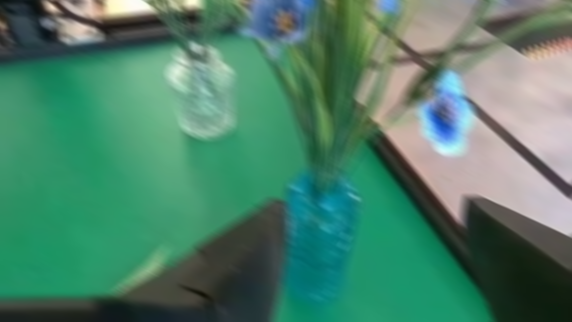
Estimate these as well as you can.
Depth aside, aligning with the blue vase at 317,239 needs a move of 0.8 in to the left and 3.8 in down.
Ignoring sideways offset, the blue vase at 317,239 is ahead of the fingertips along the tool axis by 5.4 in.
